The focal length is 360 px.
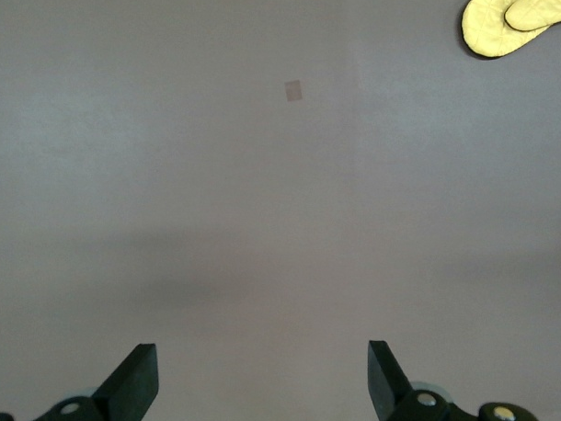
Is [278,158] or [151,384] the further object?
[278,158]

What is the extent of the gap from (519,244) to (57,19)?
0.814 m

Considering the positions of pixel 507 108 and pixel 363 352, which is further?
pixel 363 352

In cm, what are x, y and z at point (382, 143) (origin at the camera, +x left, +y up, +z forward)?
(-16.0, 10.5, 56.1)

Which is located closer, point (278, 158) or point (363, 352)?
point (278, 158)

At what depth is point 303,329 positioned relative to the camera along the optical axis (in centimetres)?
61.0

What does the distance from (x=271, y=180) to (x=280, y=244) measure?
0.350 ft

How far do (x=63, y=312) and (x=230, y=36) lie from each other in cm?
54.0

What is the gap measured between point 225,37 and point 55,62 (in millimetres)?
269

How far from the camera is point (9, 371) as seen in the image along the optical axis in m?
0.639

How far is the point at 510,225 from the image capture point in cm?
57.3

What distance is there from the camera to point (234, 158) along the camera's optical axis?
57.1 centimetres

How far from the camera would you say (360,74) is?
547 mm

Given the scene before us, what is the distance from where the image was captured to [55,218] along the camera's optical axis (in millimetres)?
595

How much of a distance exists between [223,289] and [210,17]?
43.0 centimetres

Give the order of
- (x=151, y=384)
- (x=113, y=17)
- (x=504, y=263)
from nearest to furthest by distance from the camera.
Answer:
(x=151, y=384)
(x=113, y=17)
(x=504, y=263)

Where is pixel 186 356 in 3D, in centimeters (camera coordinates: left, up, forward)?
(16.6, -25.7, 62.5)

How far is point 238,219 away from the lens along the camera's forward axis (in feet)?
1.919

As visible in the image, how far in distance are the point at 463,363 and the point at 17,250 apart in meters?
0.794

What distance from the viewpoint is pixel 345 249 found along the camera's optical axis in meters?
0.587

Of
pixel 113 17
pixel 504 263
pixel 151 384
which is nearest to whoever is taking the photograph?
pixel 151 384

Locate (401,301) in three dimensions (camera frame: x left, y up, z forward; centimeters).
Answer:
(-20.5, -15.4, 59.7)

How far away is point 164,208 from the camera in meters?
0.587
